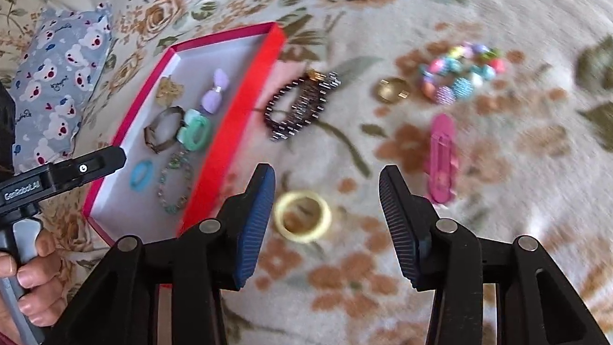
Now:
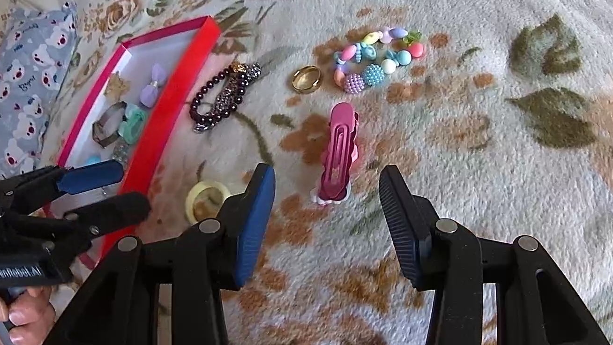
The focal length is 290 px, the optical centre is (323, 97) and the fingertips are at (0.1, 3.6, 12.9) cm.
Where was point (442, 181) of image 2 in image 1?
[531, 183]
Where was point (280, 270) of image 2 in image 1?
[388, 274]
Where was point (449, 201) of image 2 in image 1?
[539, 200]
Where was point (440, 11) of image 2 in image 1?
[512, 28]
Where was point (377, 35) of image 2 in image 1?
[460, 50]
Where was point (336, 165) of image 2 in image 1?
[442, 172]
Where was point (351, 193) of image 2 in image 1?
[456, 198]
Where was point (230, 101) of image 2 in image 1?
[309, 109]
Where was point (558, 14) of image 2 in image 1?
[612, 35]
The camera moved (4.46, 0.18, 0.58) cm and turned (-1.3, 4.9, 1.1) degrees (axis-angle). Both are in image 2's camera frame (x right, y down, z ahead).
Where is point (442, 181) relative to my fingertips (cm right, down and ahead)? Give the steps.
Match in image 1: (531, 183)
Lens distortion: too large to triangulate
Depth by eye ≈ 12.2 cm
Right of the camera ≈ 5.5 cm
Down from the camera ≈ 3.9 cm
From the fingertips = (right, down, depth) - fingertips = (5.5, 3.9, 12.2) - (0.1, 3.6, 12.9) = (5.4, 0.3, -0.7) cm
Between the fingers? no
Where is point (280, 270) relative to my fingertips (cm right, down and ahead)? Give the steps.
Match in image 1: (388, 274)
Lens distortion: too large to triangulate
Depth by eye ≈ 12.0 cm
Right of the camera ≈ -2.1 cm
Down from the camera ≈ 8.3 cm
From the fingertips = (right, down, depth) - fingertips = (-2.1, 8.3, 12.0) - (0.1, 3.6, 12.9) = (-2.2, 4.7, -0.9) cm
Between the fingers? no
